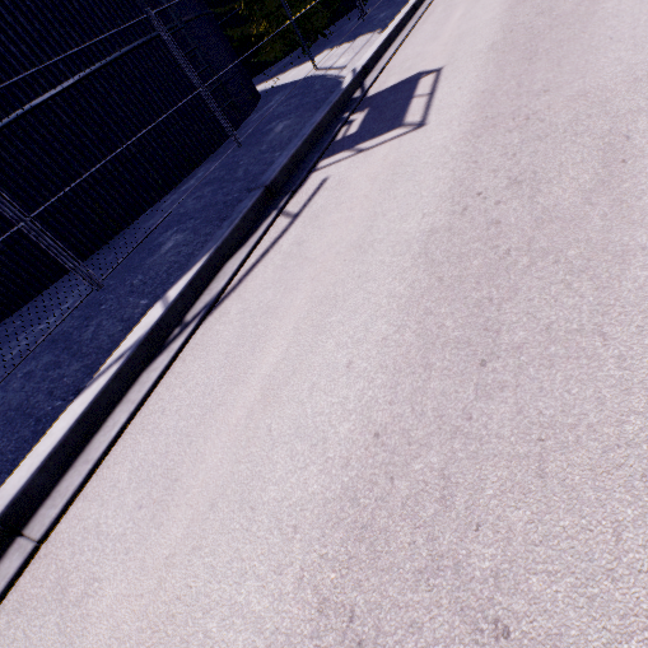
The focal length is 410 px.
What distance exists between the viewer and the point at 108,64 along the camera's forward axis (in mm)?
9982

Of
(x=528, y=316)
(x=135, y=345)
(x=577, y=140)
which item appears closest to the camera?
(x=528, y=316)

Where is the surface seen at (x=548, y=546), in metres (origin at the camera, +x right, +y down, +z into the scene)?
(0.91, 0.90, 1.59)

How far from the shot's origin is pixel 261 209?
20.4 feet

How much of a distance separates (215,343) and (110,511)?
1.68 m

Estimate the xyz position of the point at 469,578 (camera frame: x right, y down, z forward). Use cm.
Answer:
(61, 106, 167)

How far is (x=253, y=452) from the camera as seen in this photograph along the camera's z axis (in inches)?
113

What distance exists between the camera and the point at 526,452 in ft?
6.16

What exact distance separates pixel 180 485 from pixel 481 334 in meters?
2.37

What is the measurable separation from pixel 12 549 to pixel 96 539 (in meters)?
0.93

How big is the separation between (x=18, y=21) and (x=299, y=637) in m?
12.0

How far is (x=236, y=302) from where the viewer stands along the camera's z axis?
4.66 m

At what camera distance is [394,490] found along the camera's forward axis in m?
2.11

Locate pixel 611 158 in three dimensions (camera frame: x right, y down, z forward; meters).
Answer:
(2.23, -1.28, 2.99)

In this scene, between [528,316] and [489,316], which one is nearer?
[528,316]

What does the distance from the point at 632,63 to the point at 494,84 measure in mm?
1705

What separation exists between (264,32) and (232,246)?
61.0 ft

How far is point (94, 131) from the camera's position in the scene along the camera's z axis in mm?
9908

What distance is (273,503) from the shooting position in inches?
97.4

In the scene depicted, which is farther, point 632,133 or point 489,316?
point 632,133

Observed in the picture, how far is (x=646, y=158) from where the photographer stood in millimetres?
2794

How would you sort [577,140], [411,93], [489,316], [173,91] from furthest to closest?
[173,91]
[411,93]
[577,140]
[489,316]

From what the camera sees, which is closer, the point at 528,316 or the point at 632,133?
the point at 528,316
